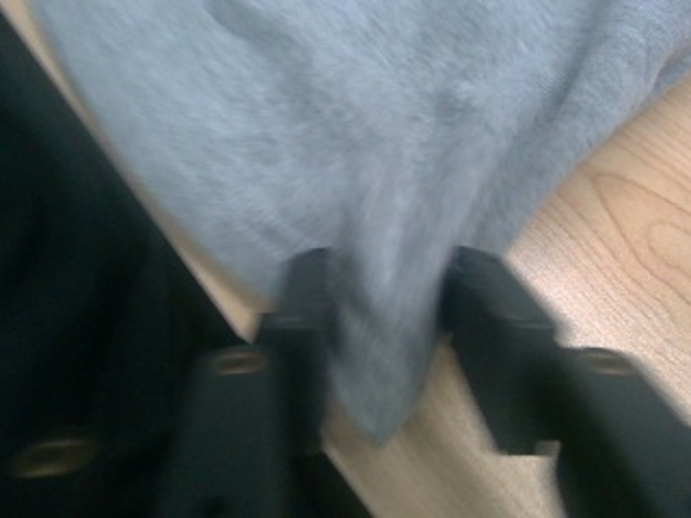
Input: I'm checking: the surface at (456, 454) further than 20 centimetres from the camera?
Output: No.
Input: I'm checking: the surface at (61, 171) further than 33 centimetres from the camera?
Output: No.
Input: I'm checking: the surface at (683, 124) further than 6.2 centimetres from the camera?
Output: Yes.
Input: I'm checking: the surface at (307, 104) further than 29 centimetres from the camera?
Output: No.
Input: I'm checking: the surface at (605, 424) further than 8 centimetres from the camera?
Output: No.
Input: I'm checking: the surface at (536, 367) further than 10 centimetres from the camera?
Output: No.
